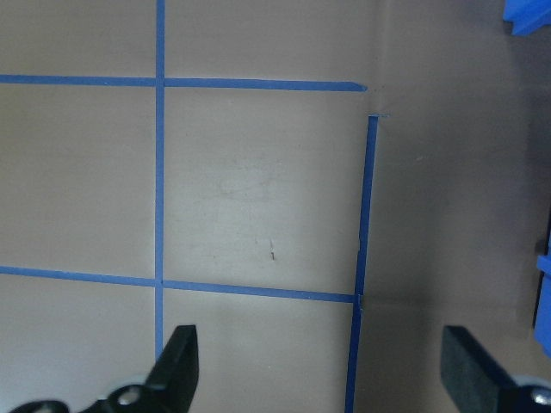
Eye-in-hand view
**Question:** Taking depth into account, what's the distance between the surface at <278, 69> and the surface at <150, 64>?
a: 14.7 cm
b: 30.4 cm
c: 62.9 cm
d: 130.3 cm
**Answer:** a

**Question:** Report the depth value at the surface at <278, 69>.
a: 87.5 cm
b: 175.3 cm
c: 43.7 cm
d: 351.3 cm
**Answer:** c

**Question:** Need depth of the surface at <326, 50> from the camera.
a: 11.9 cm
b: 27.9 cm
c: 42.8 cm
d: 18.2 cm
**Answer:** c

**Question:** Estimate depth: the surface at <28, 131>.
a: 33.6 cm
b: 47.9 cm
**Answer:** b

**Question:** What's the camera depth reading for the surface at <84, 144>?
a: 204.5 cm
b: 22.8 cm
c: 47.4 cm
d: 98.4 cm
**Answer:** c

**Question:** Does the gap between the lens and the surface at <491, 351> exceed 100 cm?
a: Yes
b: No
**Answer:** b

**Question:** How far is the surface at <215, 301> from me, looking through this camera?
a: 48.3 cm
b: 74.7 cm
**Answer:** a

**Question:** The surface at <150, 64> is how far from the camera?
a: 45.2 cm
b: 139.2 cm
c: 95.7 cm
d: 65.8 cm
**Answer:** a

